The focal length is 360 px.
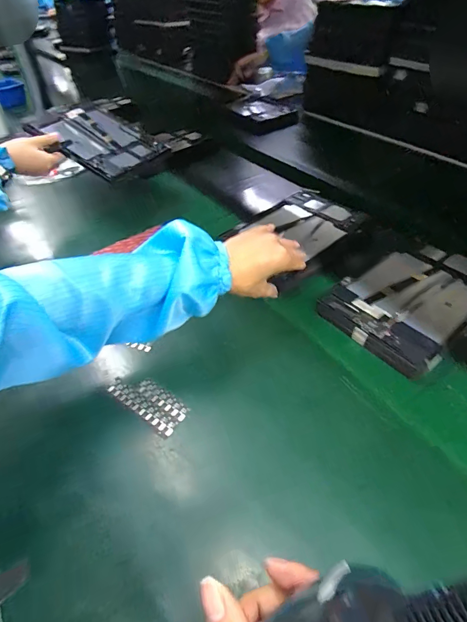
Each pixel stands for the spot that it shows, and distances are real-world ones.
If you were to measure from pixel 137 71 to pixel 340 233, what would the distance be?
1.610m

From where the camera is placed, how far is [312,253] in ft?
1.839

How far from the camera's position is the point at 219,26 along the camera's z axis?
136.9cm

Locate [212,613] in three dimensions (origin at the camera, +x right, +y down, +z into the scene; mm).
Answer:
(-11, 148, 189)

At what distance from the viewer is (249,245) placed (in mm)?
417

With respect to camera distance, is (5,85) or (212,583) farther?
(5,85)

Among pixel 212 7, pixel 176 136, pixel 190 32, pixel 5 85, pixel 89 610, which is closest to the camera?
pixel 89 610

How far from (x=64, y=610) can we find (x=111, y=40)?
217.2cm

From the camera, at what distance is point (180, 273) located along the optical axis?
359 mm

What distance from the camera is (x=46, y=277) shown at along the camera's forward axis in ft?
1.050

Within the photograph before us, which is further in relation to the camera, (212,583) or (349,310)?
(349,310)

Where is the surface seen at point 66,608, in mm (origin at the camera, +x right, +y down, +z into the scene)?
(-134, 235, 301)

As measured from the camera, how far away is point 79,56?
5.942 ft

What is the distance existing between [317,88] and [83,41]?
4.643ft

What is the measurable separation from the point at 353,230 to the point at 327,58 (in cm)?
70.9

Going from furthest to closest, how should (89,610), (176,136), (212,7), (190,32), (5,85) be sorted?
(190,32), (212,7), (5,85), (176,136), (89,610)

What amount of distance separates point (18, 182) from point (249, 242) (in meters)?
0.630

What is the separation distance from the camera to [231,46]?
4.761ft

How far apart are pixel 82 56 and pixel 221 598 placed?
232.6 centimetres

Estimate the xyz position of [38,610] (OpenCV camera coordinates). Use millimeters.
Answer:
(-156, 236, 299)

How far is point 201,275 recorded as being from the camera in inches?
14.28

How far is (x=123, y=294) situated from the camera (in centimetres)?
34.8

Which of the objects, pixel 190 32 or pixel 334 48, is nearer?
pixel 334 48
